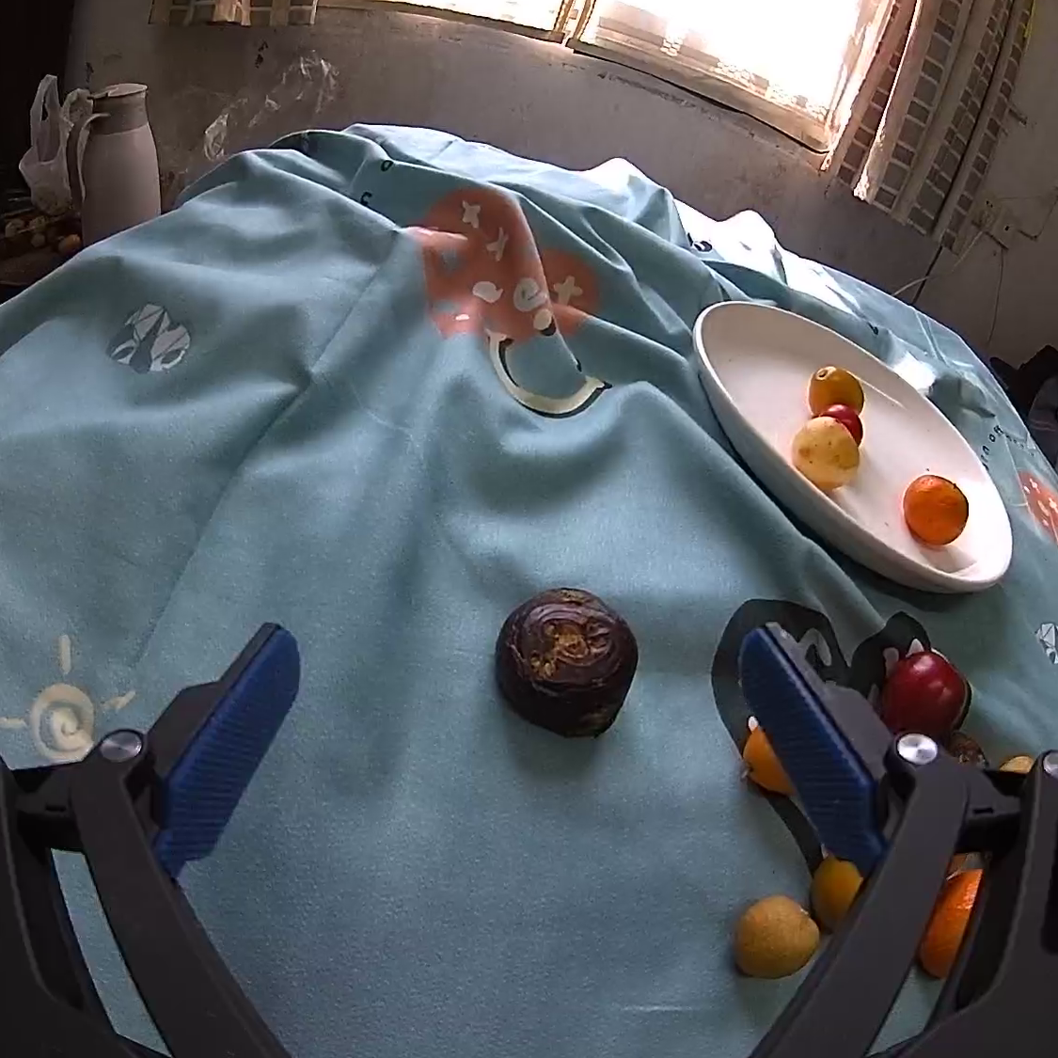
Comparing the lone dark wrinkled fruit with the blue tablecloth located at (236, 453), the object at greater depth is the blue tablecloth.
Out of the white plate and the orange mandarin, the one further from the camera is the white plate.
The real width of the lone dark wrinkled fruit is roughly 4 centimeters.
